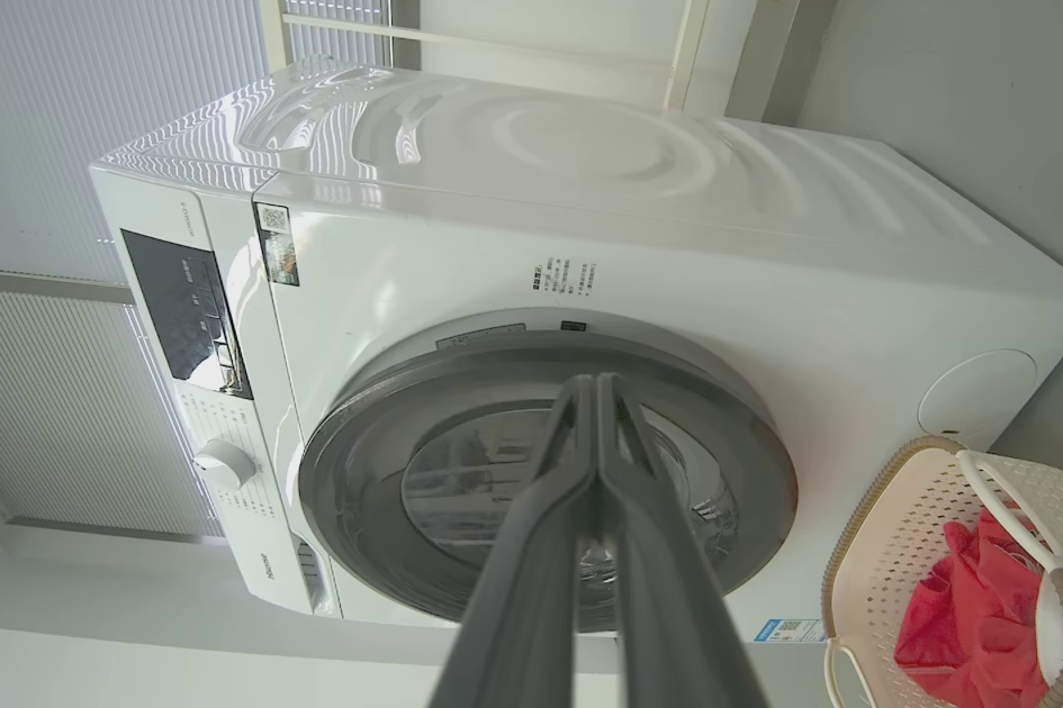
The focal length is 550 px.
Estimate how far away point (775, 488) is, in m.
0.466
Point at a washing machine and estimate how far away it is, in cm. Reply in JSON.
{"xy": [416, 243], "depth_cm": 41.9}
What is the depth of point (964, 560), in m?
0.485
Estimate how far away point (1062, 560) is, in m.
0.356
